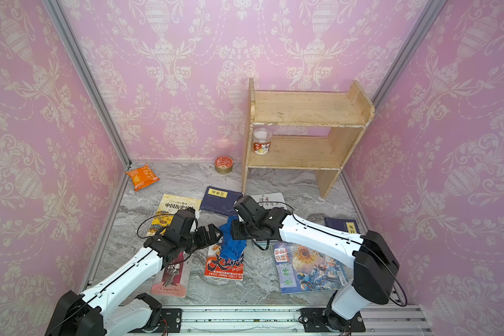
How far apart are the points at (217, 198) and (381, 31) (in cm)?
89.0
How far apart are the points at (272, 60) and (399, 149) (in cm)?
60.6
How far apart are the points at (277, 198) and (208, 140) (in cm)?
46.4
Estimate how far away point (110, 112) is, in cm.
104.4
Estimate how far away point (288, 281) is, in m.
0.82
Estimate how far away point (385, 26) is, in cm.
77.5
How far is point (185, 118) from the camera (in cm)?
106.6
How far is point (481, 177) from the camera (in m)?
0.60
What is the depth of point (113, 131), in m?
1.09
